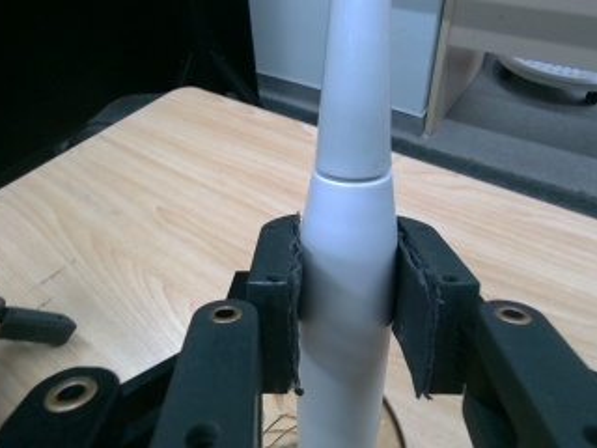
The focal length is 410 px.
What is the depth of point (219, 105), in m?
0.489
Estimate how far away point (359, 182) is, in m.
0.081
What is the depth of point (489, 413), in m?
0.067
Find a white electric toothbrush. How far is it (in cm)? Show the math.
Location: (347, 232)
Edge pixels: (301, 222), (396, 225)
Size in the image = √((396 - 301)² + (225 - 222)²) = 95 px
Real size ≈ 2.1 cm
Depth = focal length × real size / size in the image = 410 × 2.1 / 95 = 9.1 cm
